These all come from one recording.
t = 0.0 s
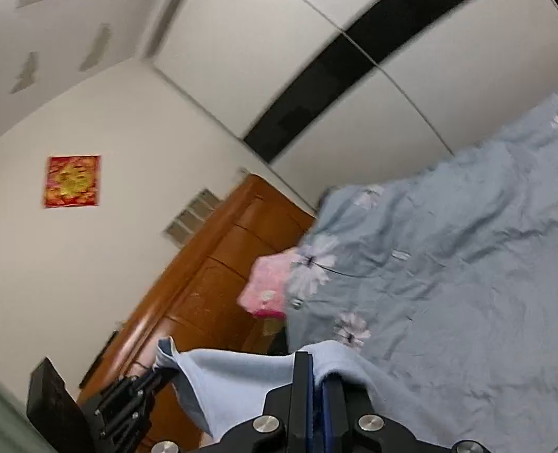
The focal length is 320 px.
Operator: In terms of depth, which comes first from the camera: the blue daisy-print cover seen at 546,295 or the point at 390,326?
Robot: blue daisy-print cover seen at 546,295
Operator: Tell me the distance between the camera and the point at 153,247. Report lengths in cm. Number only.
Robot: 156.2
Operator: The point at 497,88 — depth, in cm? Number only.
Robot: 113.5
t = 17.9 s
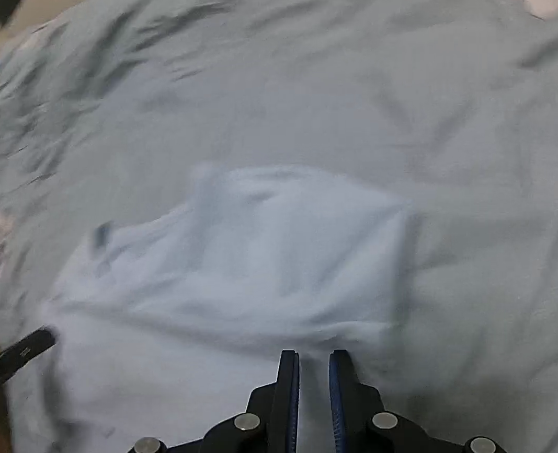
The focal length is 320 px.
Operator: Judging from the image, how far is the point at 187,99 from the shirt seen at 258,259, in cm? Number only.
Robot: 18.9
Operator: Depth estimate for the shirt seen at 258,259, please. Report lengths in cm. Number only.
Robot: 16.7
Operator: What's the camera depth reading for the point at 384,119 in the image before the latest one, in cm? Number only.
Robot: 156.7
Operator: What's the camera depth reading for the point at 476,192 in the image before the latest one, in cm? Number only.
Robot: 74.3
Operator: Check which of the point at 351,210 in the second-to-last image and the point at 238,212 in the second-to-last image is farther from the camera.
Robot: point at 238,212 in the second-to-last image
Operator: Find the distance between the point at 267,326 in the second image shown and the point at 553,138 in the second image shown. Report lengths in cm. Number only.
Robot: 18.1
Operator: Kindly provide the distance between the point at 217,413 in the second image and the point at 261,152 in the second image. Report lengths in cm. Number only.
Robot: 16.2
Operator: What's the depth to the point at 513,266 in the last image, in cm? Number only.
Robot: 11.4
